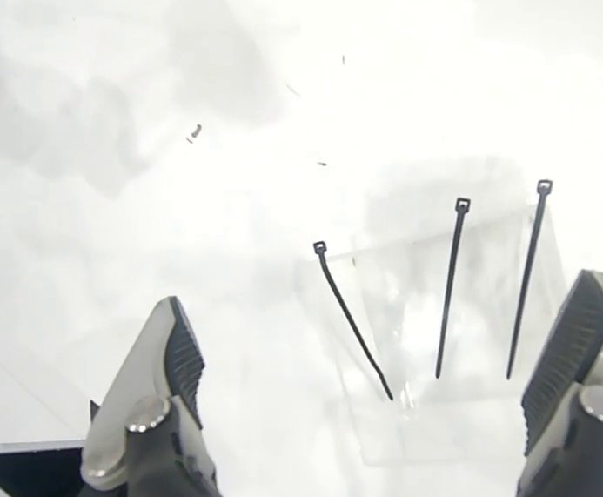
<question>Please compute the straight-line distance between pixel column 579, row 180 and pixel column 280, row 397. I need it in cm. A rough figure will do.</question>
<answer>Close to 19 cm.</answer>
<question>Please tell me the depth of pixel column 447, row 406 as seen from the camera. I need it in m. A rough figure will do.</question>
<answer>Maybe 0.18 m.</answer>
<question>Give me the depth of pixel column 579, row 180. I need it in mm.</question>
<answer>142 mm or so.</answer>
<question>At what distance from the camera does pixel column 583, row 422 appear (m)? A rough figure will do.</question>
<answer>That's 0.06 m.</answer>
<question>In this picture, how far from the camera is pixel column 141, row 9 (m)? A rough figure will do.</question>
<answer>Close to 0.23 m.</answer>
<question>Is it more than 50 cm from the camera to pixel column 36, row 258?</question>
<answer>No</answer>
